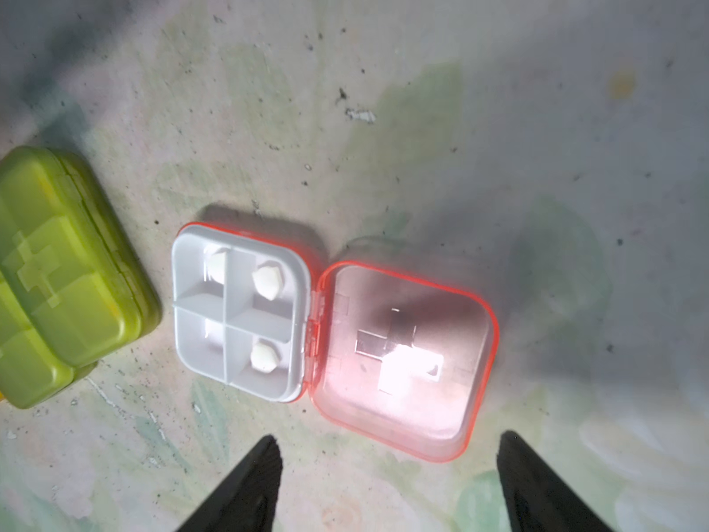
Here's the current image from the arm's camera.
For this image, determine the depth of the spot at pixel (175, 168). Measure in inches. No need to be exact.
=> 6
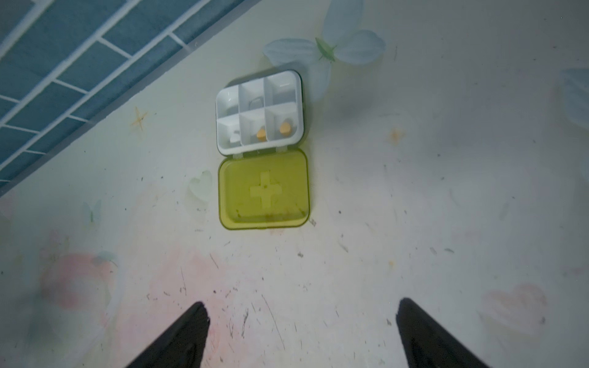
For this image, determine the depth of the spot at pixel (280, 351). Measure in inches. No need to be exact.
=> 8
